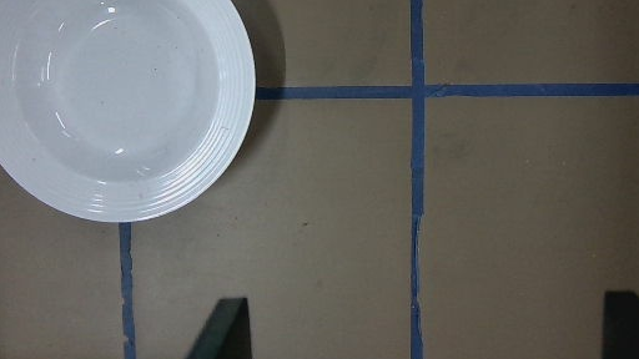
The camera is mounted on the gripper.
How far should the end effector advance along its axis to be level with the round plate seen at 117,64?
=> about 0.319 meters
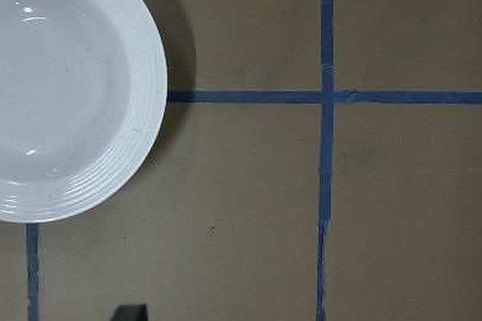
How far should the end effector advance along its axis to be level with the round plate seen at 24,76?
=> about 0.321 meters
